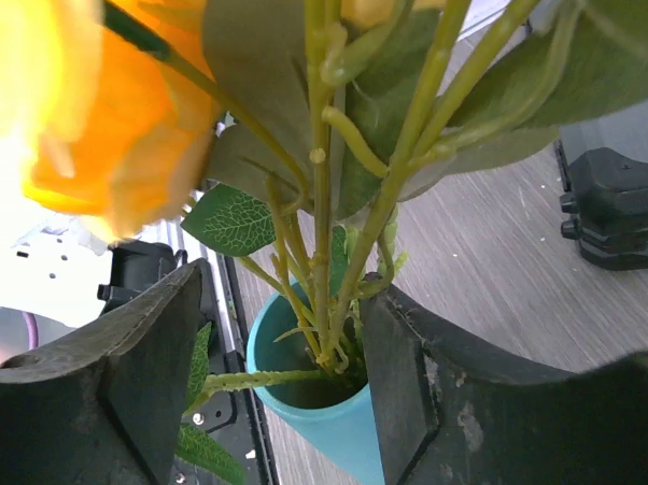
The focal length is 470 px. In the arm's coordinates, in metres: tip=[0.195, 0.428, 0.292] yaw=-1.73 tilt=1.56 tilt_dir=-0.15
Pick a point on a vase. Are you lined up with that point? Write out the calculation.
Vase: pixel (329, 417)
Where the gripper would land if lowered straight down: (436, 462)
Error right in the image ≈ -0.007 m
Error up in the image ≈ -0.024 m (as if seen from straight overhead; perspective puts the point's pixel above the landing spot)
Image right, in the arm's axes = (cos(yaw), sin(yaw)) = (cos(-1.73), sin(-1.73)) = (-0.159, -0.987)
Image up, in the arm's axes = (-sin(yaw), cos(yaw)) = (0.987, -0.159)
Move = error right * image right + error up * image up = -0.007 * (-0.159, -0.987) + (-0.024) * (0.987, -0.159) = (-0.023, 0.011) m
Target = tip + move = (0.195, 0.428) + (-0.023, 0.011) = (0.172, 0.439) m
Distance to move = sqrt((-0.023)^2 + 0.011^2) = 0.025 m
Lined up (within 0.02 m)? 0.025 >= 0.02, so no
